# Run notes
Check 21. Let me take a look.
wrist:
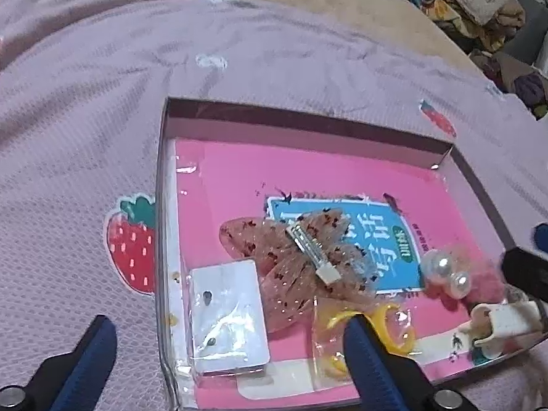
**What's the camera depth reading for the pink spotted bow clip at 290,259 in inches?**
9

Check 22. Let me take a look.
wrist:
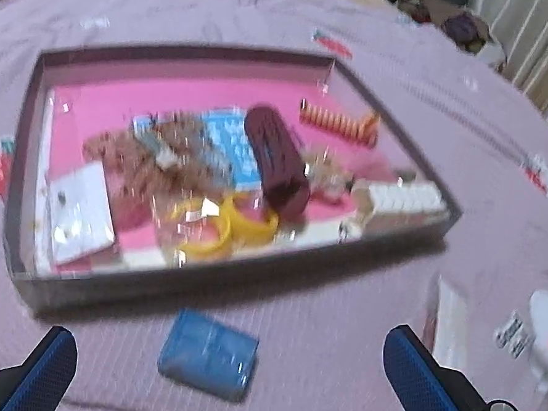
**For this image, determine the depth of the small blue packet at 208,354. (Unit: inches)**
7

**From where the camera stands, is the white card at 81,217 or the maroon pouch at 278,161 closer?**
white card

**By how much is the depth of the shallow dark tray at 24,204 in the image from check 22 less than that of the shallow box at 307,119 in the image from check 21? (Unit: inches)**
4

